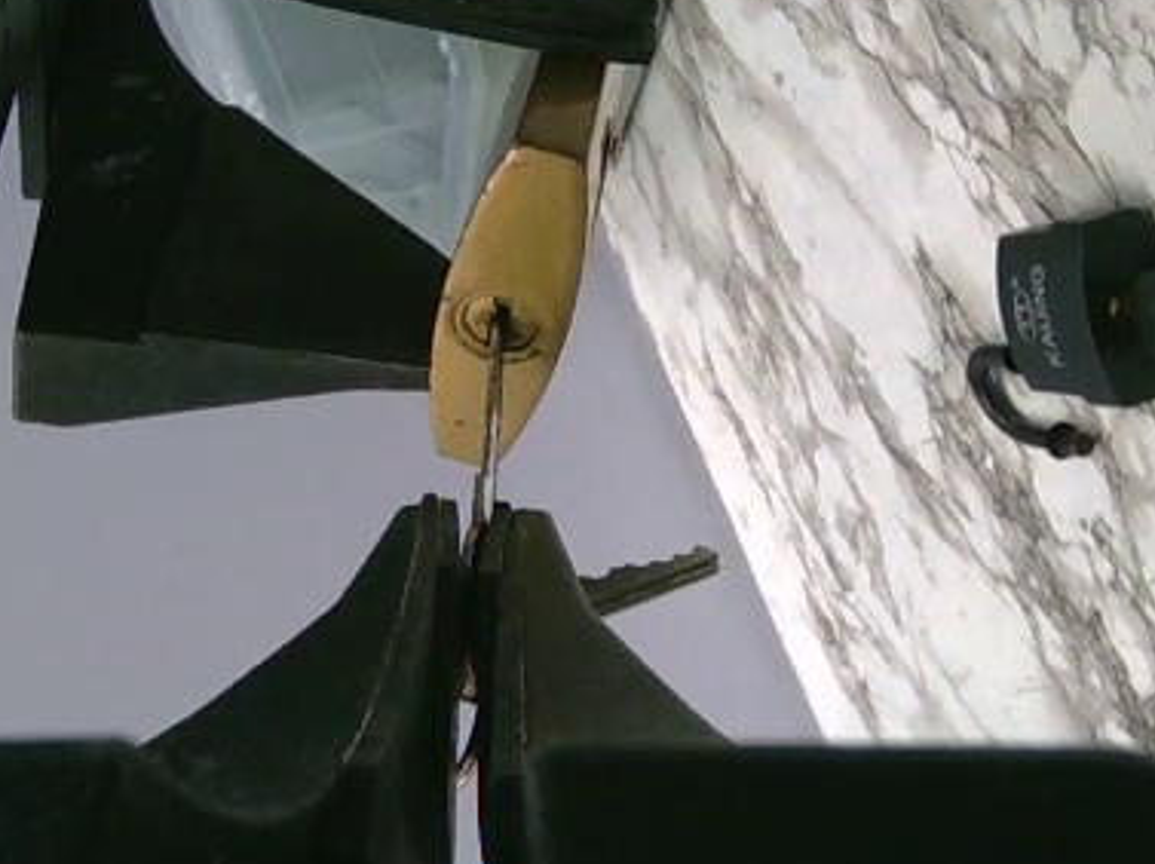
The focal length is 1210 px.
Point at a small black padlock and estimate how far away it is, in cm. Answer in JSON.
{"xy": [1101, 317], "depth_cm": 34.3}
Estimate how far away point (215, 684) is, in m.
0.702
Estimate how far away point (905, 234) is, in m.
0.470
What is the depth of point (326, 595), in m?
0.727
